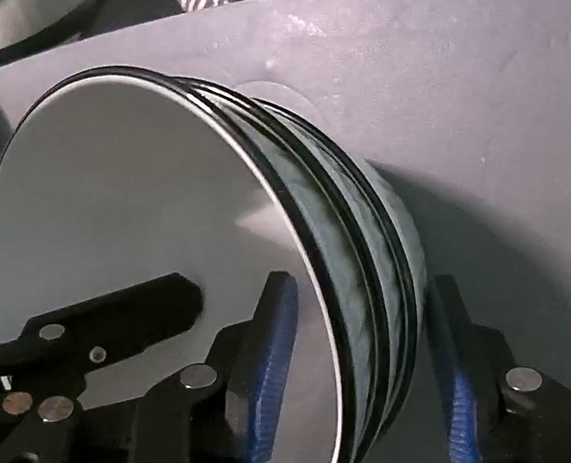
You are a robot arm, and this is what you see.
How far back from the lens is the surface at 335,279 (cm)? 7.1
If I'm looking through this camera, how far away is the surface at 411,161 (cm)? 15.1
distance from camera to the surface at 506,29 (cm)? 12.9
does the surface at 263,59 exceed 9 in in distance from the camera Nope
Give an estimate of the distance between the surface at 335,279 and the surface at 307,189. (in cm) 1.6
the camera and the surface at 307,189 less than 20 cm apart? Yep
